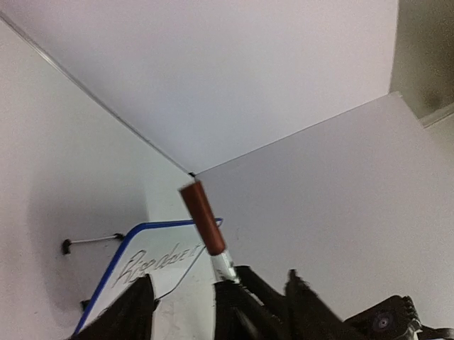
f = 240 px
From the viewpoint of this photo, the whiteboard @ (149, 244) is 26 cm away.
To be aimed dead at the red cap @ (202, 216), I should move in my camera view up.
With respect to the fingers, the whiteboard @ (149, 244) is located on the left.
Projected onto the approach axis, the distance from the fingertips to the red cap @ (202, 216) comes to 4 cm.
Measured left/right from the fingertips, the red cap @ (202, 216) sits 1 cm left.
